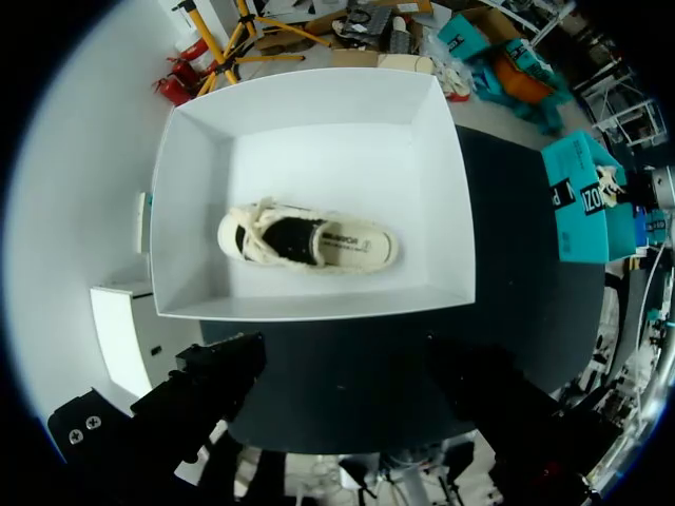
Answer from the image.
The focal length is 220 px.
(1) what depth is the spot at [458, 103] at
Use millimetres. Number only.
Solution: 1091
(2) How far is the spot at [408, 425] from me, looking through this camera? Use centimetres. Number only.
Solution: 35.3
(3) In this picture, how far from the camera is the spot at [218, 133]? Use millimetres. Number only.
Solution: 304
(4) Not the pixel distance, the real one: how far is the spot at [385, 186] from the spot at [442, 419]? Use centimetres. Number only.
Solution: 47.9
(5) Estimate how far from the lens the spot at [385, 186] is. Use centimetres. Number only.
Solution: 34.2
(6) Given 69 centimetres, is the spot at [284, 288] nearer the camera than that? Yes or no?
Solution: Yes
